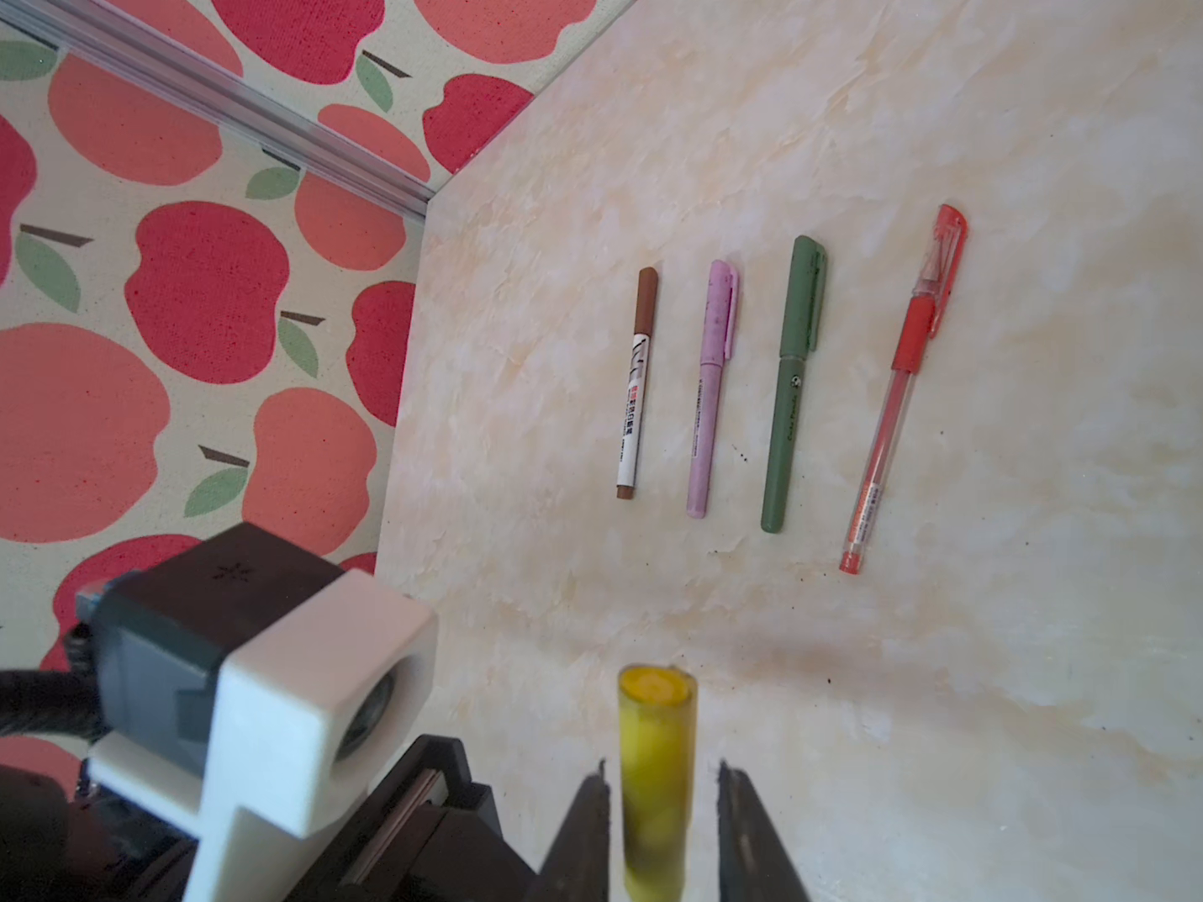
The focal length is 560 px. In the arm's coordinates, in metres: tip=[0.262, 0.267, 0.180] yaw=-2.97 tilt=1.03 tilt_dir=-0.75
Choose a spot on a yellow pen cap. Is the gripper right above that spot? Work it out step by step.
Yellow pen cap: pixel (655, 688)
Going straight down, the gripper lands at: (973, 719)
Offset right in the image ≈ 0.012 m (as if seen from straight overhead; perspective puts the point's pixel left of the landing spot)
Offset up in the image ≈ 0.018 m
Image right, in the arm's axes = (cos(yaw), sin(yaw)) = (cos(-2.97), sin(-2.97)) = (-0.985, -0.171)
Image up, in the arm's axes = (-sin(yaw), cos(yaw)) = (0.171, -0.985)
Move = offset right · image right + offset up · image up = 0.012 · (-0.985, -0.171) + 0.018 · (0.171, -0.985) = (-0.009, -0.020) m
New position = tip + move = (0.262, 0.267) + (-0.009, -0.020) = (0.253, 0.247) m
Length of the move = √((-0.009)² + (-0.020)²) = 0.022 m
Lined up (within 0.02 m)? 0.022 ≥ 0.02, so no
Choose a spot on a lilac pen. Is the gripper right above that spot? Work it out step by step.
Lilac pen: pixel (722, 275)
Going straight down, the gripper lands at: (973, 719)
Offset right in the image ≈ -0.095 m
Offset up in the image ≈ 0.215 m
Image right, in the arm's axes = (cos(yaw), sin(yaw)) = (cos(-2.97), sin(-2.97)) = (-0.985, -0.171)
Image up, in the arm's axes = (-sin(yaw), cos(yaw)) = (0.171, -0.985)
Move = offset right · image right + offset up · image up = -0.095 · (-0.985, -0.171) + 0.215 · (0.171, -0.985) = (0.130, -0.196) m
New position = tip + move = (0.262, 0.267) + (0.130, -0.196) = (0.392, 0.071) m
Length of the move = √(0.130² + (-0.196)²) = 0.235 m
Lined up (within 0.02 m)? 0.235 ≥ 0.02, so no
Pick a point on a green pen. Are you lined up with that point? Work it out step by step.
Green pen: pixel (806, 282)
Going straight down, the gripper lands at: (973, 719)
Offset right in the image ≈ -0.044 m
Offset up in the image ≈ 0.187 m
Image right, in the arm's axes = (cos(yaw), sin(yaw)) = (cos(-2.97), sin(-2.97)) = (-0.985, -0.171)
Image up, in the arm's axes = (-sin(yaw), cos(yaw)) = (0.171, -0.985)
Move = offset right · image right + offset up · image up = -0.044 · (-0.985, -0.171) + 0.187 · (0.171, -0.985) = (0.075, -0.177) m
New position = tip + move = (0.262, 0.267) + (0.075, -0.177) = (0.337, 0.090) m
Length of the move = √(0.075² + (-0.177)²) = 0.192 m
Lined up (within 0.02 m)? 0.192 ≥ 0.02, so no
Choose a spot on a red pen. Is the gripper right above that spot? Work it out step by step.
Red pen: pixel (930, 296)
Going straight down, the gripper lands at: (973, 719)
Offset right in the image ≈ 0.009 m (as if seen from straight overhead; perspective puts the point's pixel left of the landing spot)
Offset up in the image ≈ 0.157 m
Image right, in the arm's axes = (cos(yaw), sin(yaw)) = (cos(-2.97), sin(-2.97)) = (-0.985, -0.171)
Image up, in the arm's axes = (-sin(yaw), cos(yaw)) = (0.171, -0.985)
Move = offset right · image right + offset up · image up = 0.009 · (-0.985, -0.171) + 0.157 · (0.171, -0.985) = (0.018, -0.156) m
New position = tip + move = (0.262, 0.267) + (0.018, -0.156) = (0.280, 0.111) m
Length of the move = √(0.018² + (-0.156)²) = 0.157 m
Lined up (within 0.02 m)? 0.157 ≥ 0.02, so no
